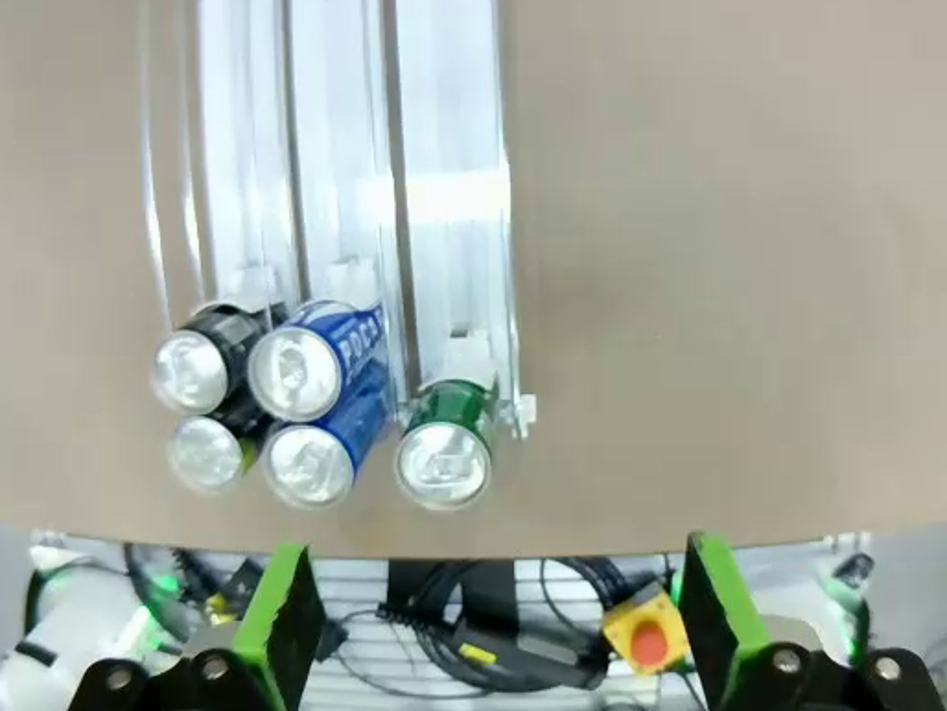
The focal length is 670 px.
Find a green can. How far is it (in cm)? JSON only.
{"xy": [446, 446], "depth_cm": 34.8}
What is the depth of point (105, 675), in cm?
8.2
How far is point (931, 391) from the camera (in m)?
0.484
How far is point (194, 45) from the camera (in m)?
0.423
